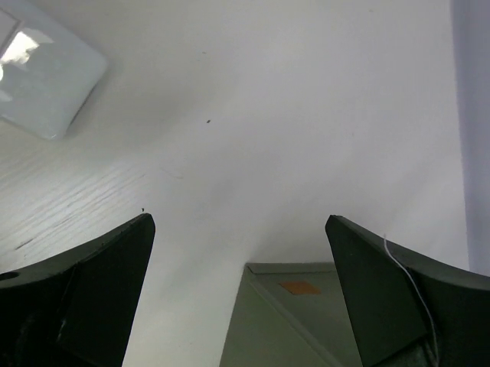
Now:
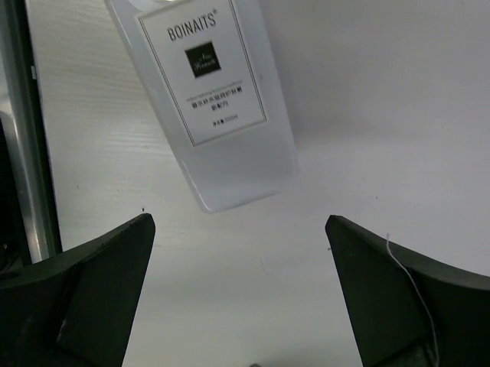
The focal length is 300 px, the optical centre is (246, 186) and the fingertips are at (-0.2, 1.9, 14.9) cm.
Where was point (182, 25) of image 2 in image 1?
out of view
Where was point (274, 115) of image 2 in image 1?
[25, 14]
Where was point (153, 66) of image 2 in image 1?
out of view
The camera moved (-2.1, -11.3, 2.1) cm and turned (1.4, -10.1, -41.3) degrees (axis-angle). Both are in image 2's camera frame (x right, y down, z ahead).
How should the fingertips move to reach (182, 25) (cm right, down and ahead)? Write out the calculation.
Same point in image 1: out of view, so can't triangulate
Depth ≈ 14.6 cm
Right of the camera = (x - centre x) * depth / focal length = (182 - 246) * 14.6 / 300 = -3.1 cm
Down from the camera = (y - centre y) * depth / focal length = (25 - 186) * 14.6 / 300 = -7.8 cm
Offset = (right, down, depth) - fingertips = (-3.1, -7.8, 14.6) - (-0.2, 1.9, 14.9) = (-2.9, -9.7, -0.3) cm
Between the fingers? no
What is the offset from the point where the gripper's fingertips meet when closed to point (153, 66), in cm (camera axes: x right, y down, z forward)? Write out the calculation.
Same point in image 1: out of view, so can't triangulate
Depth ≈ 15.3 cm
Right of the camera = (x - centre x) * depth / focal length = (153 - 246) * 15.3 / 300 = -4.7 cm
Down from the camera = (y - centre y) * depth / focal length = (66 - 186) * 15.3 / 300 = -6.1 cm
Offset = (right, down, depth) - fingertips = (-4.7, -6.1, 15.3) - (-0.2, 1.9, 14.9) = (-4.5, -8.0, 0.4) cm
Between the fingers? no
